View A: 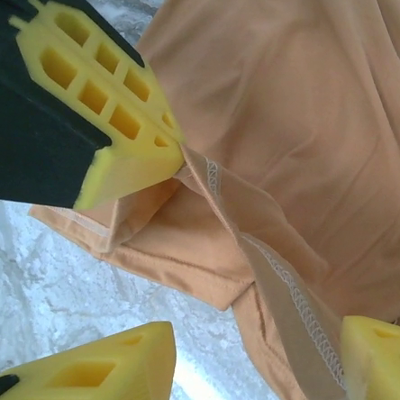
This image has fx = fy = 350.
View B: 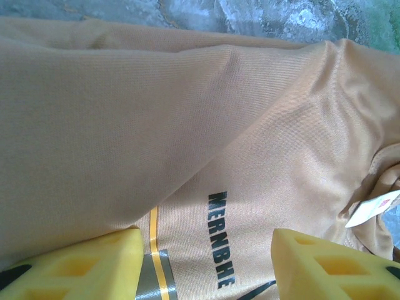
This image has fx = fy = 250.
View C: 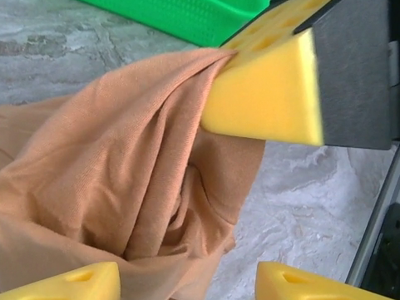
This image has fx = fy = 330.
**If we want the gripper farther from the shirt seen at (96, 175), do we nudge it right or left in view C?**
right

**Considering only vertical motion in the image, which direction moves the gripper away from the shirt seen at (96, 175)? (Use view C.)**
down

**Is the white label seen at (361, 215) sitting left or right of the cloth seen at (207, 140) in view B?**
right

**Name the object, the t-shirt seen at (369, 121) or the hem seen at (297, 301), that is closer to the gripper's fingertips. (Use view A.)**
hem

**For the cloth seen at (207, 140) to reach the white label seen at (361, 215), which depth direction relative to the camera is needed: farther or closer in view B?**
farther

